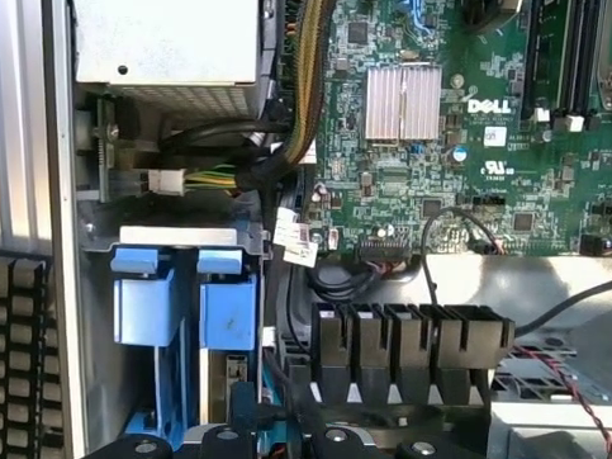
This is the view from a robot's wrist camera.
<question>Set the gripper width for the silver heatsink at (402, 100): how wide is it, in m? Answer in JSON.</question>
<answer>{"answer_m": 0.043}</answer>
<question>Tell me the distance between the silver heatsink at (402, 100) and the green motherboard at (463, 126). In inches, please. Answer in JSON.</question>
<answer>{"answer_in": 1.8}</answer>
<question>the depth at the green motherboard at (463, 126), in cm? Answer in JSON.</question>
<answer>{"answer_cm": 30.9}</answer>
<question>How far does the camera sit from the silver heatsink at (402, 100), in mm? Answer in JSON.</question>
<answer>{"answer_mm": 299}</answer>
